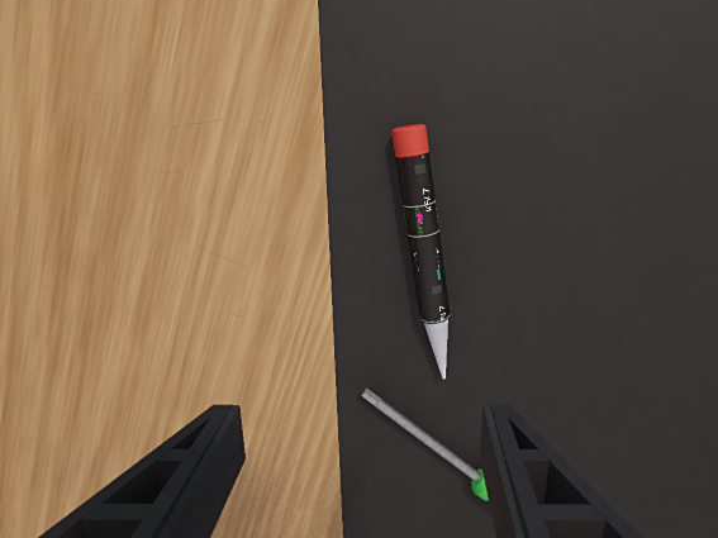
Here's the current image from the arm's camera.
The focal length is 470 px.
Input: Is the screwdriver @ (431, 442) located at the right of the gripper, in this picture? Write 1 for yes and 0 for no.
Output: 1
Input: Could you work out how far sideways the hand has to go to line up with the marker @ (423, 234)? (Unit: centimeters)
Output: Estimate: 1.8 centimeters to the right.
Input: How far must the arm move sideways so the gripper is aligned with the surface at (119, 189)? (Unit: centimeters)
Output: Looks like 12.3 centimeters to the left.
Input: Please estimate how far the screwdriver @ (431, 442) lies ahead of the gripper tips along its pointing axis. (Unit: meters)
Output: Still 0.117 meters.
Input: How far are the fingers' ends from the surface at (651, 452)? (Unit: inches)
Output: Around 9.1 inches to the surface at (651, 452).
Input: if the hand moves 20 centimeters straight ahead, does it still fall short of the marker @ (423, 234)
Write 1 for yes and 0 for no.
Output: 0
